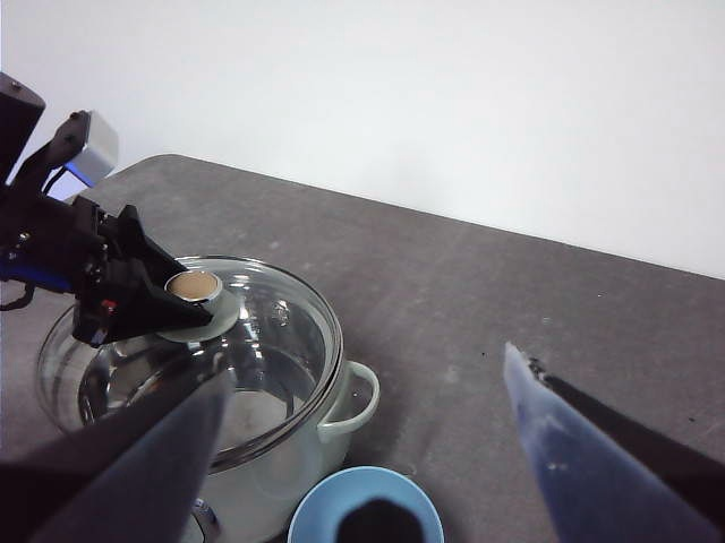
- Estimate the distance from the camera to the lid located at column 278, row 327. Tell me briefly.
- Roughly 0.513 m from the viewpoint.
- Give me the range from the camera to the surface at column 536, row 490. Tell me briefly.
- Estimated at 0.478 m.
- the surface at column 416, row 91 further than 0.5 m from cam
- Yes.
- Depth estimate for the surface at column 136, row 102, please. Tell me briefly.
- About 1.021 m.
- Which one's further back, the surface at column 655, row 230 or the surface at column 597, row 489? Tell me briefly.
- It would be the surface at column 655, row 230.
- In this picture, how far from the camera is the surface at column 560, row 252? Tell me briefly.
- Around 0.779 m.
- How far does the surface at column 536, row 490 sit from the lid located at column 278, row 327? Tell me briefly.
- approx 0.290 m
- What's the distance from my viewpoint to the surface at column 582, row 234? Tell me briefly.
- About 0.782 m.
